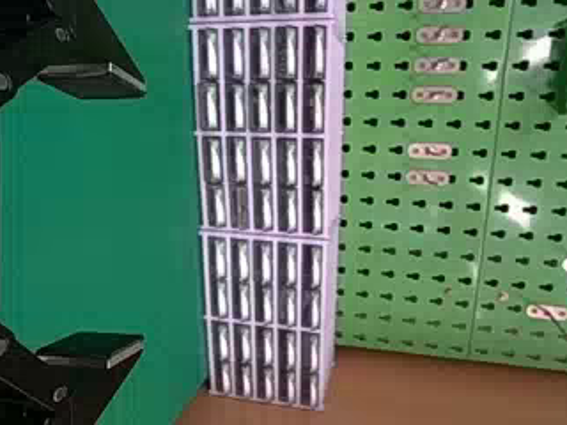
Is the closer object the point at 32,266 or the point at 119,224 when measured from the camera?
the point at 32,266

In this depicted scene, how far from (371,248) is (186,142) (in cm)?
39.8

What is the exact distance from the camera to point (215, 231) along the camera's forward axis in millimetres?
664

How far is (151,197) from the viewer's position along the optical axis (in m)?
0.548

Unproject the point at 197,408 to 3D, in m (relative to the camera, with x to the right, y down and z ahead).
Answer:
(-0.156, 0.358, 0.708)

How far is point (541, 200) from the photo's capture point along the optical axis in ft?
2.112

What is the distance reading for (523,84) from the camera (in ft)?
2.013

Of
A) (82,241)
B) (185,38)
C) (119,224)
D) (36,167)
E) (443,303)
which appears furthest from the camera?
(443,303)

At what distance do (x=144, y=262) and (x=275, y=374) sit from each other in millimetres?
324

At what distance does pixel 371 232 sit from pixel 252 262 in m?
0.247

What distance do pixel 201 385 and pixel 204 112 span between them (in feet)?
1.591

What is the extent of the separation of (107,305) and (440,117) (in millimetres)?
597

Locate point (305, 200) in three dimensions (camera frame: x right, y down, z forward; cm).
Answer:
(3.7, -1.8, 61.5)

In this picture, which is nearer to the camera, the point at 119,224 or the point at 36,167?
the point at 36,167

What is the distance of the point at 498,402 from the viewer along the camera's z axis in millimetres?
663

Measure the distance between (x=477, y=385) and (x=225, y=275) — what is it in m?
0.531

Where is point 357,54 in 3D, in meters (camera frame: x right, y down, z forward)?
(0.133, -0.286, 0.681)

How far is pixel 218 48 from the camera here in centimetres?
59.1

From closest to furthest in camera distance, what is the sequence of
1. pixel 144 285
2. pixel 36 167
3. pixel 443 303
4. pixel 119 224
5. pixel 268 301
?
pixel 36 167
pixel 119 224
pixel 144 285
pixel 268 301
pixel 443 303

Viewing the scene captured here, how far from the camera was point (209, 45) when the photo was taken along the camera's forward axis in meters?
0.596

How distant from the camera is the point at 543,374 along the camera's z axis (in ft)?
2.379

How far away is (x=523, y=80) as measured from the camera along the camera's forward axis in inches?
24.12

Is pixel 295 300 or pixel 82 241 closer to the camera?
pixel 82 241
